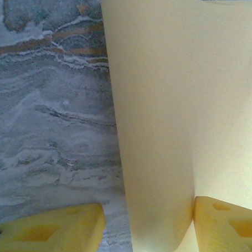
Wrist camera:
[request] Tell me the distance between the spot at (16, 220) and the bare table @ (32, 133). I need it in cm. Number only.
[reply] 2.9
[request] dist the spot at (223, 30) to the spot at (242, 50) (cm)? Number only.
[reply] 1.4
[request] how far away is the bare table @ (32, 133) from the camera in this shot
I need it in cm. Number only.
[reply] 7.1
[request] Camera distance of the spot at (16, 220) (cm)? Number only.
[reply] 7.2
[request] What's the z-distance of the spot at (223, 30) from the camera (cm)? Number only.
[reply] 8.1
[request] If I'm looking through this camera, how far away is the spot at (242, 50) (cm)? Number only.
[reply] 8.8
[request] The spot at (28, 199) is how far from the spot at (76, 196) (cm)? Number only.
[reply] 1.7
[request] Guess how far the spot at (81, 65) is from the lens. I need it in cm. Number only.
[reply] 6.9
